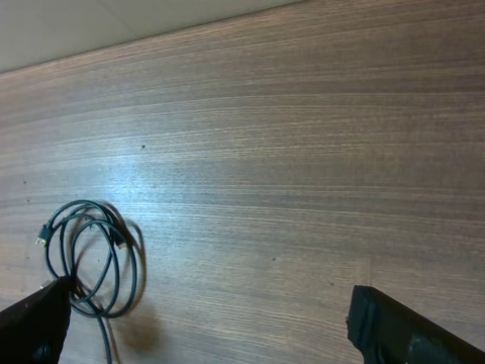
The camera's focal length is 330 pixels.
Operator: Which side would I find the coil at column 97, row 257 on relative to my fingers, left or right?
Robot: left
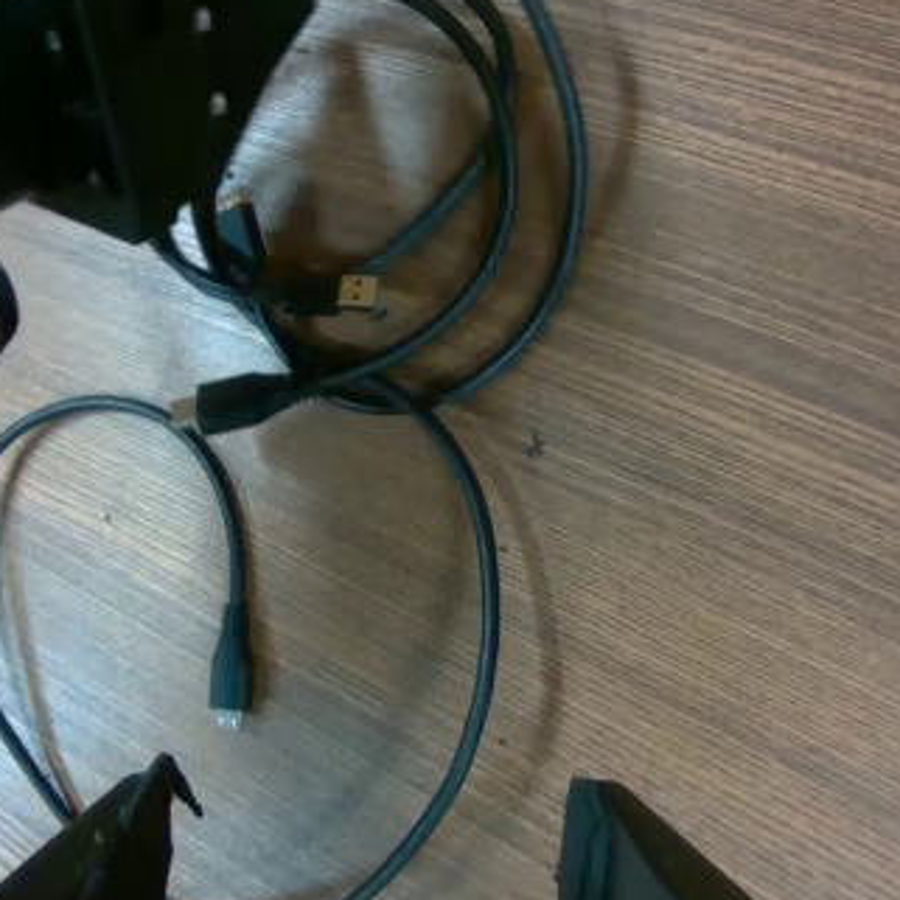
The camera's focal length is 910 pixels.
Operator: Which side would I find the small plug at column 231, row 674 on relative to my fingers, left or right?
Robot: left
